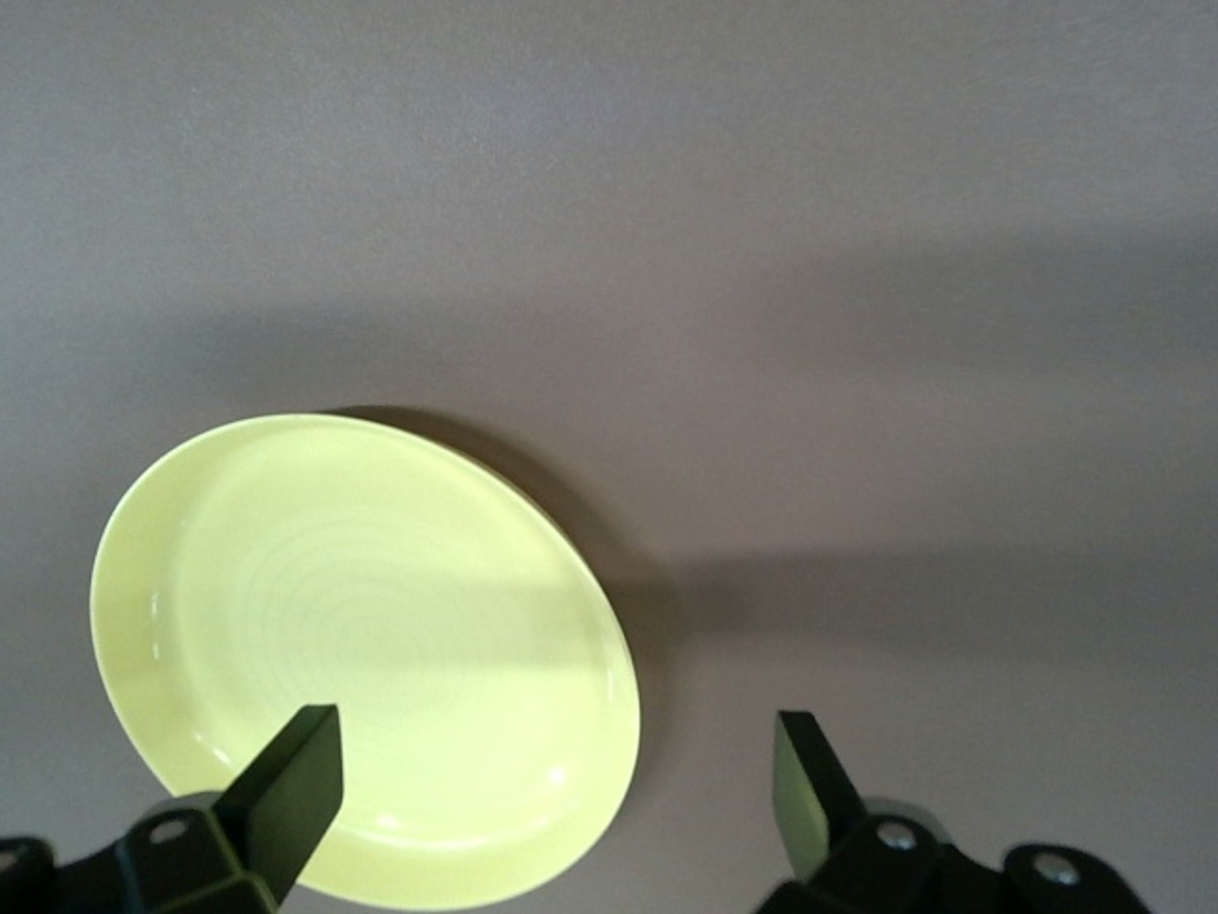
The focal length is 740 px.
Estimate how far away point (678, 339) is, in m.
0.20
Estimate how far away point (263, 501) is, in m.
0.23
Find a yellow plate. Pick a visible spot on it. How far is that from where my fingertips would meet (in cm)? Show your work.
Where the fingertips would meet: at (565, 728), depth ≈ 16.4 cm
Yellow plate: at (364, 650), depth ≈ 24.9 cm
Ahead = object depth - fingertip depth = 24.9 - 16.4 = 8.5 cm
Right of the fingertips ≈ -7.4 cm
Down from the fingertips ≈ 0.5 cm
Distance = √(ahead² + right² + down²) = √(8.5² + (-7.4)² + 0.5²) = 11.3 cm
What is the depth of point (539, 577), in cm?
22.7
